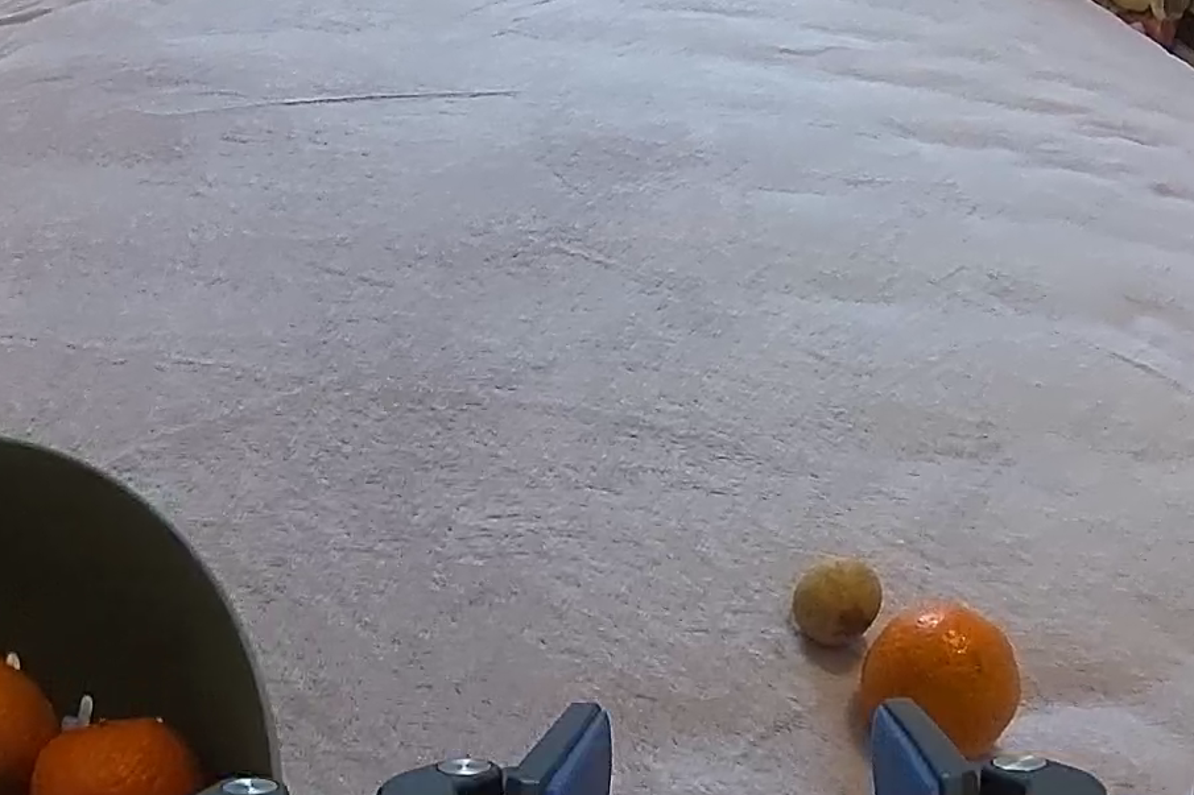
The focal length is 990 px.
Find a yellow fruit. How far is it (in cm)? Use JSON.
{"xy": [839, 595], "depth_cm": 30.0}
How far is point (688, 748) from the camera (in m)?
0.27
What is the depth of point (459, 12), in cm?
66.9
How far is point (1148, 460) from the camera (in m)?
0.42
